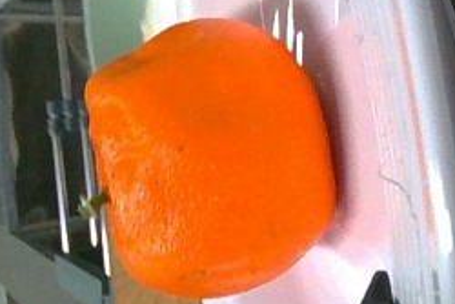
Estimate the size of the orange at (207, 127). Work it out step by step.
Actual span ≈ 6.4 cm
Edges: (185, 22), (242, 291)
Span in the image = √((242 - 185)² + (291 - 22)²) = 275 px
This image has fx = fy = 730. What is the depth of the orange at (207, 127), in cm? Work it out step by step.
Depth = focal length × actual span / span in the image = 730 × 6.4 / 275 = 17.0 cm
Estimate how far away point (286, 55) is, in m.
0.17
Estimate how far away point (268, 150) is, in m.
0.16
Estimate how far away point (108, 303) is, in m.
0.68
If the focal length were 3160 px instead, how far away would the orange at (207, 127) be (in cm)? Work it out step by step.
Depth = focal length × actual span / span in the image = 3160 × 6.4 / 275 = 73.5 cm
